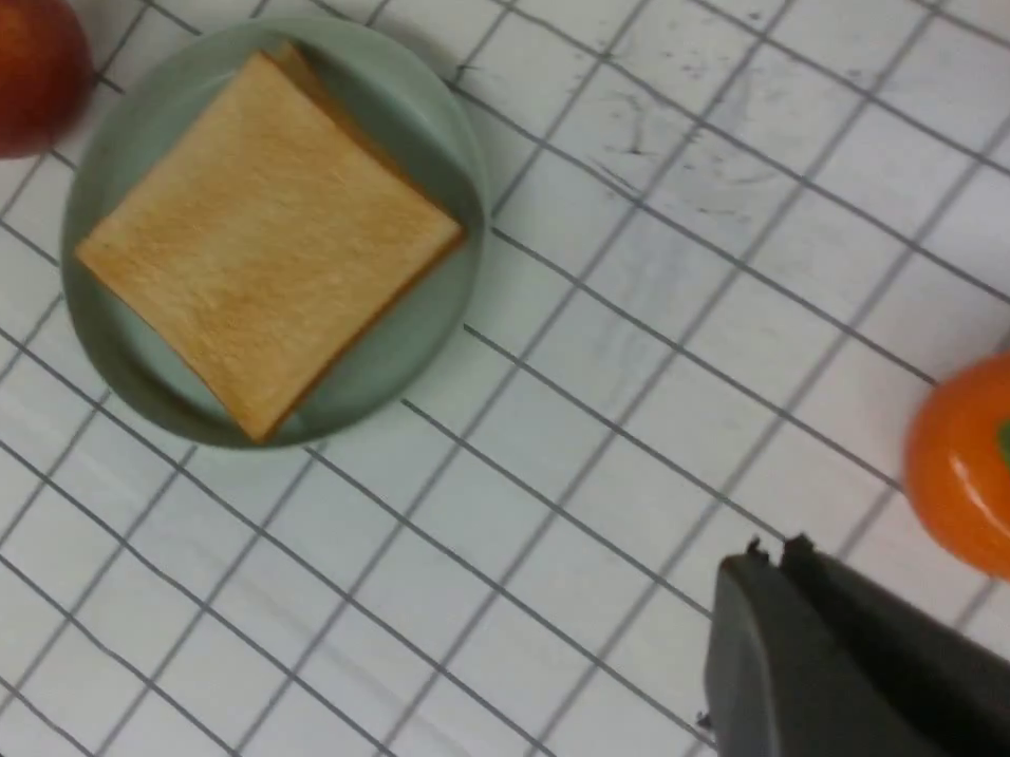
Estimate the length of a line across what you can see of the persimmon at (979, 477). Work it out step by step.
Physical span ~ 6.8 cm
Endpoints: (979, 363), (979, 569)
Apparent span = 569 - 363 = 206 px
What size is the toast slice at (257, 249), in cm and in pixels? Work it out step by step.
Physical span ~ 11.1 cm
Endpoints: (168, 341), (361, 143)
Apparent span = sqrt((361 - 168)**2 + (341 - 143)**2) = 277 px
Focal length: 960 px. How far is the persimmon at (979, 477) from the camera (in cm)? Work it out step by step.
Distance from the camera = focal length * physical span / apparent span = 960 * 6.8 / 206 = 31.7 cm
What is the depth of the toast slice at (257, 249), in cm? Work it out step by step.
Distance from the camera = focal length * physical span / apparent span = 960 * 11.1 / 277 = 38.5 cm
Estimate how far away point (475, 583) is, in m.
0.387
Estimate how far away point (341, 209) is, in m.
0.379
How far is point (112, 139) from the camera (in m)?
0.423
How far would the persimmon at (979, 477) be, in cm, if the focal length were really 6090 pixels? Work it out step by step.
Distance from the camera = focal length * physical span / apparent span = 6090 * 6.8 / 206 = 201.0 cm
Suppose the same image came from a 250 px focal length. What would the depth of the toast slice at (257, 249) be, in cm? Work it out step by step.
Distance from the camera = focal length * physical span / apparent span = 250 * 11.1 / 277 = 10.0 cm
